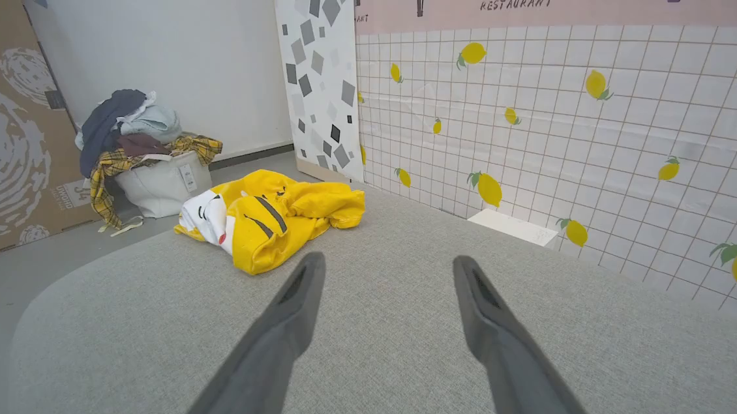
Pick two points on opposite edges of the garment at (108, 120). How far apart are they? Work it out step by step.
Physical span ≈ 34.8 cm
Edge pixels: (79, 167), (128, 89)
Span in the image = √((128 - 79)² + (167 - 89)²) = 92 px
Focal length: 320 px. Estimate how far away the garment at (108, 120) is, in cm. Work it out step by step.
Depth = focal length × physical span / span in the image = 320 × 34.8 / 92 = 121.0 cm
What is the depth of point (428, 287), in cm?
31.0
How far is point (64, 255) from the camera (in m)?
1.132
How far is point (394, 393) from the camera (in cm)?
21.8
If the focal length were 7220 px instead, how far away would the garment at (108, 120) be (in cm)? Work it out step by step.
Depth = focal length × physical span / span in the image = 7220 × 34.8 / 92 = 2731.0 cm
